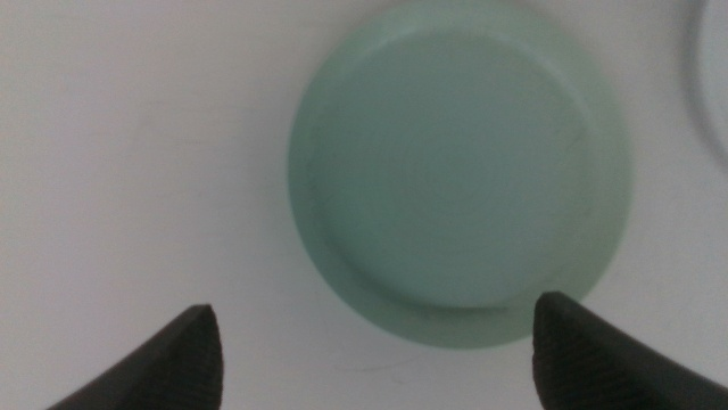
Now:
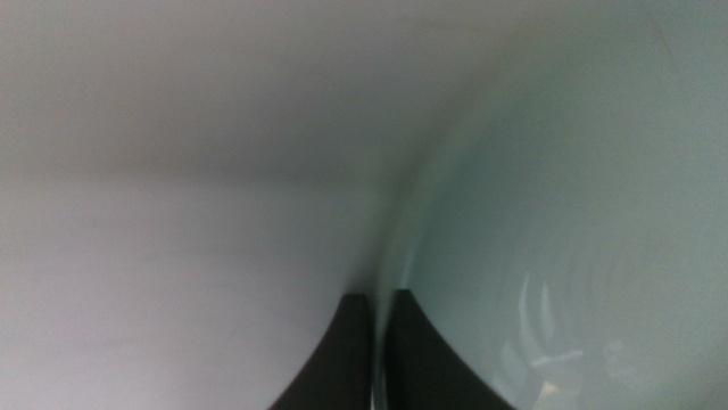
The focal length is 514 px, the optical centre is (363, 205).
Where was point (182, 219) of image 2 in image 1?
[196, 109]
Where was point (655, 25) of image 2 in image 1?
[377, 18]
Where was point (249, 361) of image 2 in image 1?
[224, 168]
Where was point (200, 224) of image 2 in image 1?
[202, 111]
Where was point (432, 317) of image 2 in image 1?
on the gripper
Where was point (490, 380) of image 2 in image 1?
on the gripper
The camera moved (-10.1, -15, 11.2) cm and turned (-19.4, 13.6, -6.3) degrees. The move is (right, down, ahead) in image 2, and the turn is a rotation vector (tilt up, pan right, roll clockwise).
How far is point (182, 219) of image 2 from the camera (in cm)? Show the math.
Same point in image 1: (196, 109)
Lens distortion: small
Without the rotation = (196, 109) rotated by (19.4, -13.6, 6.3) degrees = (33, -151)
Parallax in y = -151 - 219 = -370 px
Pixels from centre = -151 - 205 = -356 px
Depth = (focal length * move down - pixels from centre * move ahead) / parallax = (514 * (-15) - (-356) * 11.2) / (-370) = (-7710 - (-3987.2)) / (-370) = -3722.8 / (-370) = 10.1 cm
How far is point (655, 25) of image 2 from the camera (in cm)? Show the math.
Same point in image 1: (377, 18)
Lens distortion: small
Without the rotation = (377, 18) rotated by (19.4, -13.6, 6.3) degrees = (279, -228)
Parallax in x = 279 - 655 = -376 px
Pixels from centre = 279 - 363 = -84 px
Depth = (focal length * move right - pixels from centre * move ahead) / parallax = (514 * (-10.1) - (-84) * 11.2) / (-376) = (-5191.4 - (-940.8)) / (-376) = -4250.6 / (-376) = 11.3 cm
